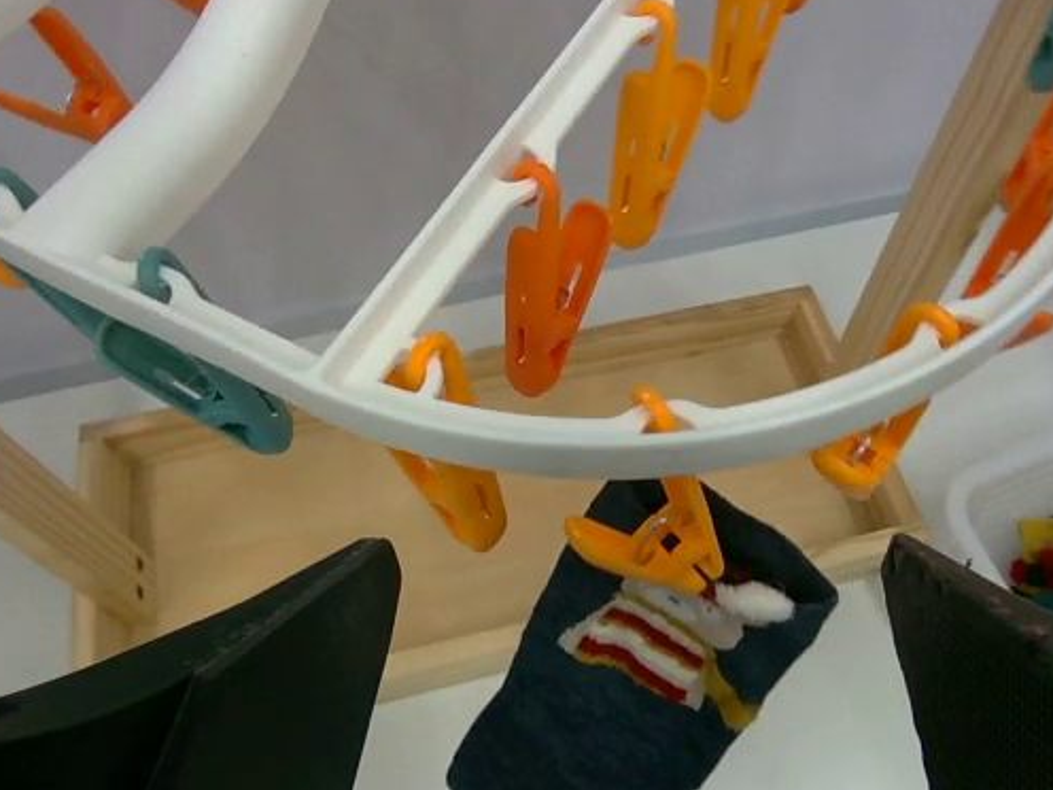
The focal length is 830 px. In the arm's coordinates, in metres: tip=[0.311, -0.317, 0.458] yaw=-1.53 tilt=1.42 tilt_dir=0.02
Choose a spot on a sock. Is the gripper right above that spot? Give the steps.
Sock: at (631, 684)
Spot straight below the gripper: (601, 738)
Offset right in the picture ≈ 0.009 m
Offset up in the picture ≈ 0.013 m
Picture right, in the arm's axes = (cos(yaw), sin(yaw)) = (cos(-1.53), sin(-1.53)) = (0.041, -0.999)
Picture up, in the arm's axes = (-sin(yaw), cos(yaw)) = (0.999, 0.041)
Move = offset right × picture right + offset up × picture up = 0.009 × (0.041, -0.999) + 0.013 × (0.999, 0.041) = (0.013, -0.008) m
New position = tip + move = (0.311, -0.317) + (0.013, -0.008) = (0.324, -0.325) m
Length of the move = √(0.013² + (-0.008)²) = 0.015 m
Lined up (within 0.02 m)? 0.015 < 0.02, so yes
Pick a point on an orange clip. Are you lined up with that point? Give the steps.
Orange clip: at (688, 561)
Spot straight below the gripper: (601, 738)
Offset right in the picture ≈ 0.021 m
Offset up in the picture ≈ 0.032 m
Picture right, in the arm's axes = (cos(yaw), sin(yaw)) = (cos(-1.53), sin(-1.53)) = (0.041, -0.999)
Picture up, in the arm's axes = (-sin(yaw), cos(yaw)) = (0.999, 0.041)
Move = offset right × picture right + offset up × picture up = 0.021 × (0.041, -0.999) + 0.032 × (0.999, 0.041) = (0.033, -0.020) m
New position = tip + move = (0.311, -0.317) + (0.033, -0.020) = (0.344, -0.337) m
Length of the move = √(0.033² + (-0.020)²) = 0.039 m
Lined up (within 0.02 m)? 0.039 ≥ 0.02, so no
